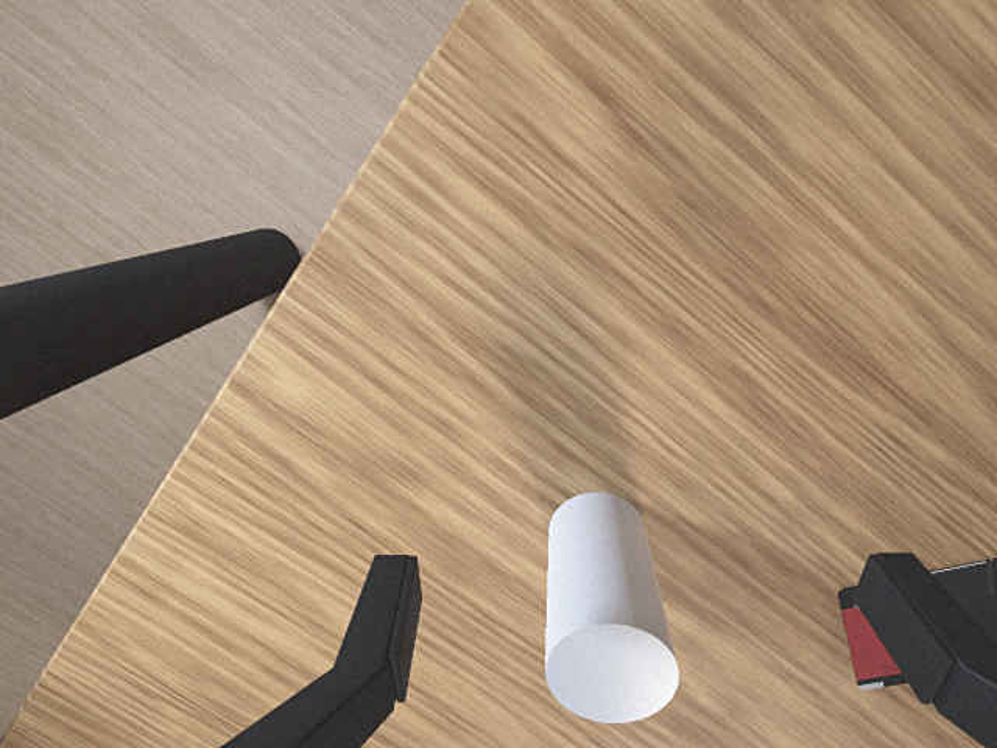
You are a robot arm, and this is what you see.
Input: How distant is the point at (932,519) from the gripper fingertips, in inches? Round it.
Output: approx. 6 in
Input: Give me the side offset to the point at (250,418), measured from the fingertips. (in inches) Round it.
Output: 5 in left
Input: Which is closer, the point at (856,19) or the cylinder, to the gripper fingertips?
Output: the cylinder
Input: How far past the fingertips, in the pointing direction, is the point at (250,418), in inches? Round it.
Output: approx. 4 in
